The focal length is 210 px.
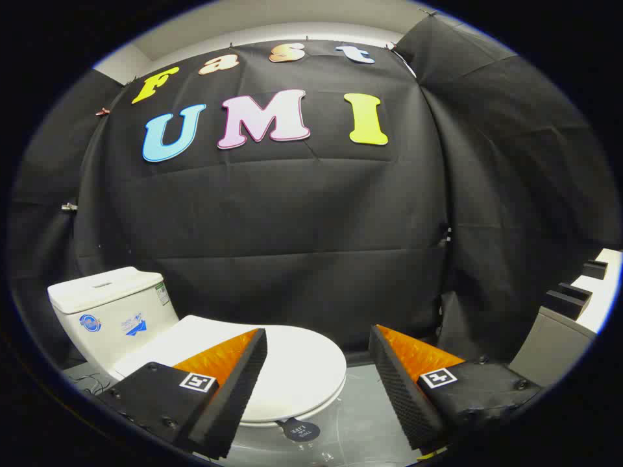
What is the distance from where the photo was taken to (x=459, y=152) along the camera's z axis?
26.31 inches

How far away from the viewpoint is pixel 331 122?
0.72 metres

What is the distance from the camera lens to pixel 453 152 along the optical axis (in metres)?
0.70

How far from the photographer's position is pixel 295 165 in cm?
71.7

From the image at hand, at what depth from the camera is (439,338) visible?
0.73 metres

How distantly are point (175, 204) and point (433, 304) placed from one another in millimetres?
1164

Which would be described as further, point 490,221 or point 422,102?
point 422,102

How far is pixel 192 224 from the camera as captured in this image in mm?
686

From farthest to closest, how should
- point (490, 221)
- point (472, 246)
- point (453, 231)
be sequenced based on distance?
point (453, 231) > point (472, 246) > point (490, 221)

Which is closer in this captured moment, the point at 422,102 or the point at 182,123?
the point at 182,123

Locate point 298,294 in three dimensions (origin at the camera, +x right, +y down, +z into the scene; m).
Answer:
(-0.046, 0.245, 0.723)

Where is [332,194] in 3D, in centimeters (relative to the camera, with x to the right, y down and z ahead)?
(7.3, -15.8, 73.0)

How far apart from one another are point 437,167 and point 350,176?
0.42 meters

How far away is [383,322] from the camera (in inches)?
29.77

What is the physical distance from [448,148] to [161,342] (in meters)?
1.26

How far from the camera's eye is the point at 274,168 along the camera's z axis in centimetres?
71.1

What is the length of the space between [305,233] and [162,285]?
1.629 feet
